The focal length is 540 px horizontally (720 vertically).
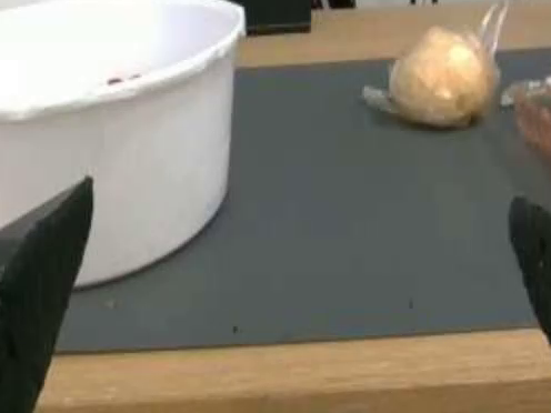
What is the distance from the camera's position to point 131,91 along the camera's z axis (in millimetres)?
261

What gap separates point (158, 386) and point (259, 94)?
32.9 cm

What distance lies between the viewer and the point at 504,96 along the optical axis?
48.3cm

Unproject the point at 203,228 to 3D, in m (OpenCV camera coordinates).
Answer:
(-0.047, 0.010, 0.348)

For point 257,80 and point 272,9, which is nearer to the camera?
point 257,80

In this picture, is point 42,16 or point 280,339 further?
point 42,16

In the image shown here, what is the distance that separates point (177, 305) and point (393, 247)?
131 mm

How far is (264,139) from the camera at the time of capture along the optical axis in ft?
1.496

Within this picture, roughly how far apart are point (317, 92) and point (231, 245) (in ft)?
0.778

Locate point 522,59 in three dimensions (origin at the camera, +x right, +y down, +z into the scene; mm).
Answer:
(269, -121, 598)

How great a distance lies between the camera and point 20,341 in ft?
0.304

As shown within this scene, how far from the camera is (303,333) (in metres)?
0.275

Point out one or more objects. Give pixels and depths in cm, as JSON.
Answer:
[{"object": "bowl", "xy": [57, 123], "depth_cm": 25.6}]

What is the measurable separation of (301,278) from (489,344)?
0.101 m

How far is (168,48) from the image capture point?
436mm

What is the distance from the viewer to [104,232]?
0.291 meters

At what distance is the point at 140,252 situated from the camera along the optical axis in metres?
0.308

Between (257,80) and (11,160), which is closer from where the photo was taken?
(11,160)
